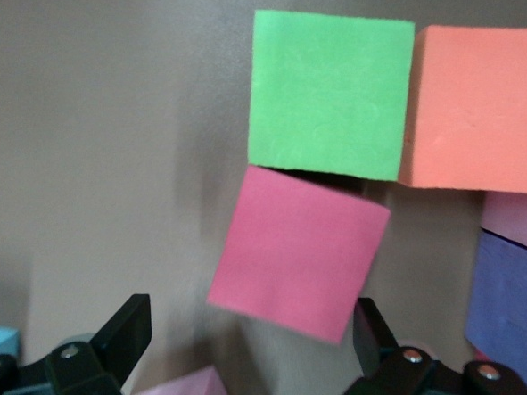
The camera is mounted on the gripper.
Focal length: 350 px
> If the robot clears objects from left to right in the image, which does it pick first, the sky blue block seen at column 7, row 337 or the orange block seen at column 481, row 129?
the sky blue block
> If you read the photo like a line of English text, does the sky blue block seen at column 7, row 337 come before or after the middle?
before
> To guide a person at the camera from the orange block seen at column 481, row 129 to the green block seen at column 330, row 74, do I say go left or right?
left
